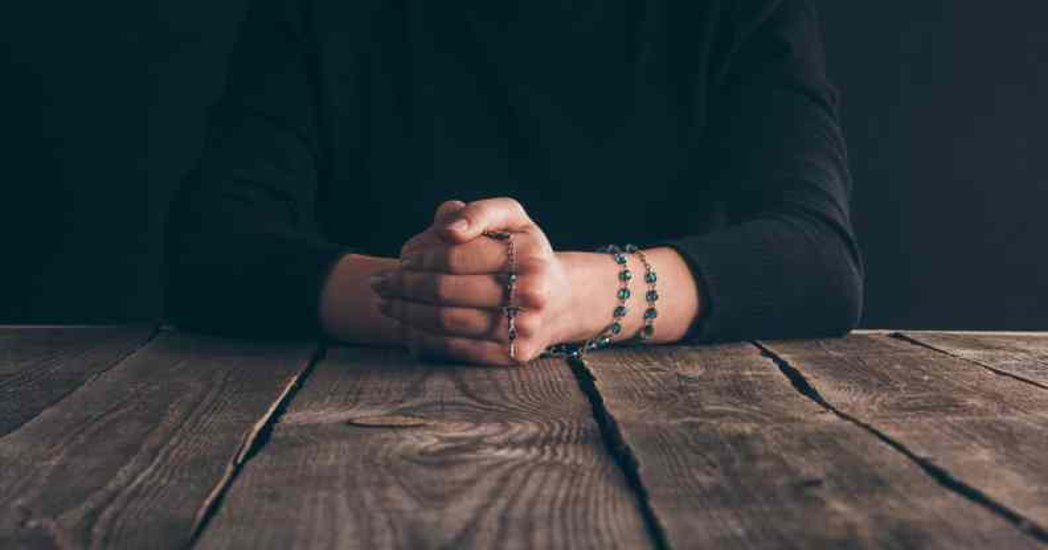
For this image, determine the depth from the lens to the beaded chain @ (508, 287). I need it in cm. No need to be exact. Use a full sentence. In camera coordinates, the beaded chain @ (508, 287) has a depth of 103 centimeters.
